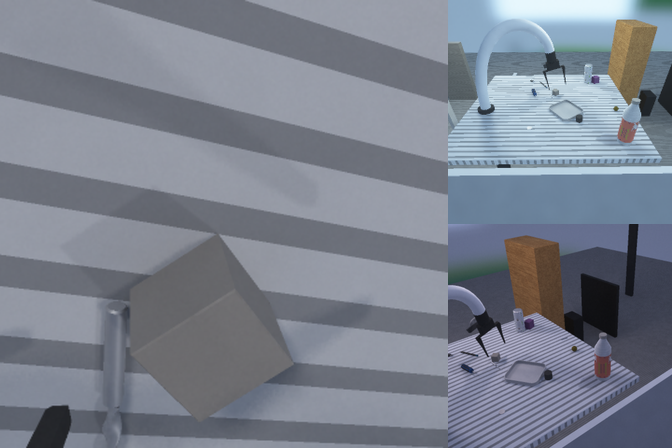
The cube @ (205,330) lies at roughly 0.14m from the camera.
Going straight from the cube @ (205,330) to the spot at pixel (49,35) covers 0.08m.
The straight-line distance between the spot at pixel (121,127) and the spot at pixel (80,277) is 0.05m.
Looking through the camera, the spot at pixel (92,21) is about 0.14m away.
The distance from the camera to the spot at pixel (218,343) is 0.15m.
The distance from the camera to the spot at pixel (265,7) comes out to 0.14m.
